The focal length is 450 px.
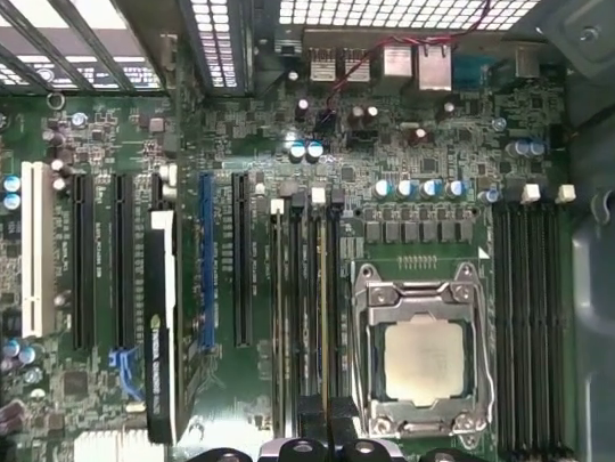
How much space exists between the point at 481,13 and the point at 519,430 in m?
0.216

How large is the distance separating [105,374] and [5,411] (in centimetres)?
4.8

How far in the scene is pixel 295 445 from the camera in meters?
0.117

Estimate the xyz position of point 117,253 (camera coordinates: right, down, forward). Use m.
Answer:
(-0.099, 0.012, 0.231)

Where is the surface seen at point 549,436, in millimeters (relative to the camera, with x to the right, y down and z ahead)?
(134, 114, 247)

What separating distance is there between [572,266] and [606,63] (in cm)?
11.2

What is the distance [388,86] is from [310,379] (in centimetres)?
16.0

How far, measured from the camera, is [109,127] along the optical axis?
0.775 ft

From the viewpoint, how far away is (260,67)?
242 millimetres

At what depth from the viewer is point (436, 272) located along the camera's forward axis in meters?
0.249

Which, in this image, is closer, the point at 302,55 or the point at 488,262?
the point at 302,55

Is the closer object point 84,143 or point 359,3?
point 359,3

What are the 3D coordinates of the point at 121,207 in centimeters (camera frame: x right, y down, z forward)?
(-9.5, -1.2, 22.8)

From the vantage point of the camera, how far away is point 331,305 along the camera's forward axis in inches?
9.50

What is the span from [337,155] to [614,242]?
151 millimetres

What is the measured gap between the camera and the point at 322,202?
0.227 metres

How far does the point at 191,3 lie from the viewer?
0.153 m

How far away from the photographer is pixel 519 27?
0.218 metres

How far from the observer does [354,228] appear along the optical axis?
24.7 cm

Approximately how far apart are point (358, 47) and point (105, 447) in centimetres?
23.7
